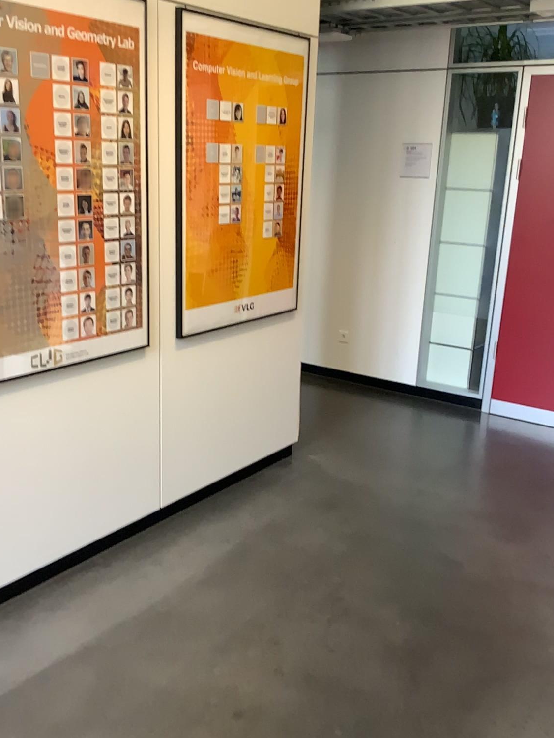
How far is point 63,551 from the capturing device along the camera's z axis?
119 inches

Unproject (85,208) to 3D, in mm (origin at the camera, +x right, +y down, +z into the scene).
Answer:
(-685, -575, 2784)

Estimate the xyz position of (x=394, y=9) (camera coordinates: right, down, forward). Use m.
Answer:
(0.63, -1.94, 4.25)

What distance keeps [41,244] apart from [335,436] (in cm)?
247

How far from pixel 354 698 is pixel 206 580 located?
829 millimetres

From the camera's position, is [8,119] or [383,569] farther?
[383,569]

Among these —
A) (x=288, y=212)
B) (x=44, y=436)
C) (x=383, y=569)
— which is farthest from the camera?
(x=288, y=212)

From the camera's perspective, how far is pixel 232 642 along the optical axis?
2.65 meters

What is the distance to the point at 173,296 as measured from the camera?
10.9 ft

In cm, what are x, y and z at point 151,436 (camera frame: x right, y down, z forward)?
(-54, 29, 335)

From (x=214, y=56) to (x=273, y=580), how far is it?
2.14 metres

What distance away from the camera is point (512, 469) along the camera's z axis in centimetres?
430

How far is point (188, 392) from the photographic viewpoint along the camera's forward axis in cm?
353

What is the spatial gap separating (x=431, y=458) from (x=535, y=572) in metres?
1.24

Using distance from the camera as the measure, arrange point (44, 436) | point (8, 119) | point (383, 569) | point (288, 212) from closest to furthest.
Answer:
point (8, 119)
point (44, 436)
point (383, 569)
point (288, 212)

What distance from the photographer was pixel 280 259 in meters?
3.85

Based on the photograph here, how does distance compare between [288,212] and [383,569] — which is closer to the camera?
[383,569]

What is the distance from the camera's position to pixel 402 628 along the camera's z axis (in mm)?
2787

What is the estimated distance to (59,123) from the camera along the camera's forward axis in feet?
8.60

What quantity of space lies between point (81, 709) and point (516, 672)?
1.39m

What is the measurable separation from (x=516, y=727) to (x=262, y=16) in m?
2.91

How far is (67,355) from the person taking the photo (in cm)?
284
